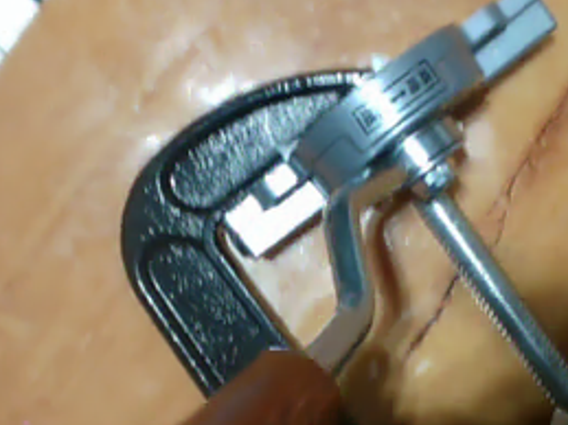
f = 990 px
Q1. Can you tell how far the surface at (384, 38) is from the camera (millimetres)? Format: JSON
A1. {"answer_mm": 430}

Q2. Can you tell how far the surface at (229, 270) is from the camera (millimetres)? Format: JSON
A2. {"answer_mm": 422}

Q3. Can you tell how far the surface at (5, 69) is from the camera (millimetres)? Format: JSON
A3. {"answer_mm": 445}

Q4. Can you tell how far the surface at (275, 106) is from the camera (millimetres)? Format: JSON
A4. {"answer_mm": 417}

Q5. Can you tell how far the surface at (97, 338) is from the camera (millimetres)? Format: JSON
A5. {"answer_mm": 441}

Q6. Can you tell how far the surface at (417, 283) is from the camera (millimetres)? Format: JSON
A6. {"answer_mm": 429}

